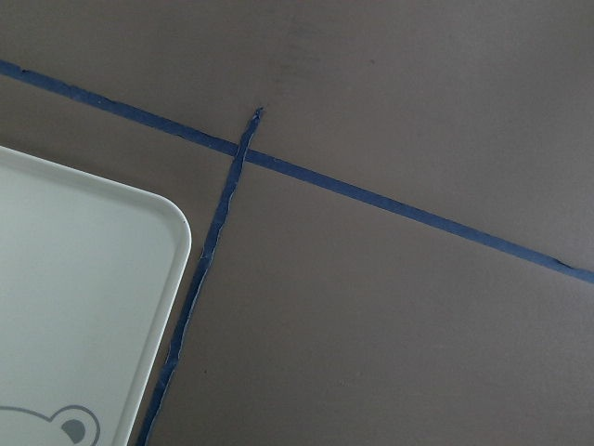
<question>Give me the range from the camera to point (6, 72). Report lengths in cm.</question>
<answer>30.8 centimeters</answer>
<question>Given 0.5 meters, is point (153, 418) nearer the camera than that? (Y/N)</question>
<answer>Y</answer>
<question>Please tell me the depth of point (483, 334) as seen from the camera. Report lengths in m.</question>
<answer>0.363 meters</answer>
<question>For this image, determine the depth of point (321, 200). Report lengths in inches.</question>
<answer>13.6 inches</answer>
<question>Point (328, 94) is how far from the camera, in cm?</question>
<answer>35.2 centimeters</answer>
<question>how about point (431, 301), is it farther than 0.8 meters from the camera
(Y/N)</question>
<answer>N</answer>
